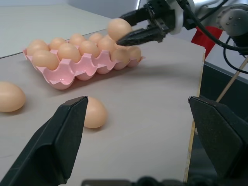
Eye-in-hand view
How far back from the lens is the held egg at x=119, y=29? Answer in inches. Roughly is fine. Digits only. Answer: 11
